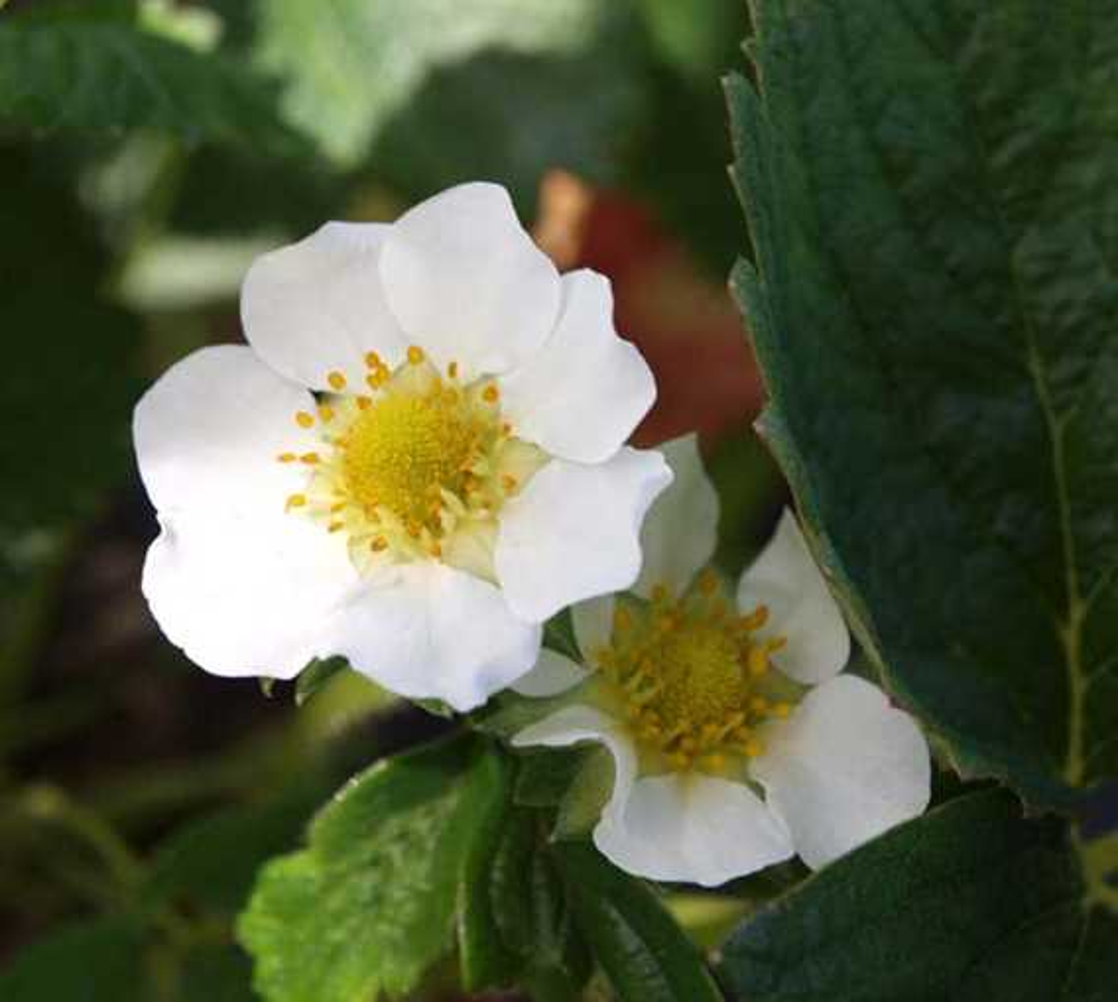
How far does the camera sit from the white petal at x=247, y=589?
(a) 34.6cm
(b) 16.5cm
b
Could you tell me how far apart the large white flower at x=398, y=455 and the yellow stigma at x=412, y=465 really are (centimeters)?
0.1cm
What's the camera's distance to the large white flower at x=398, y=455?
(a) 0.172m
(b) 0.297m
a
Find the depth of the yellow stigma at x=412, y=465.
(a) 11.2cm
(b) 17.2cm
b
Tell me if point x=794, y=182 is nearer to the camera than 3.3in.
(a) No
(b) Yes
a
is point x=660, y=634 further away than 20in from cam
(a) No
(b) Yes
a
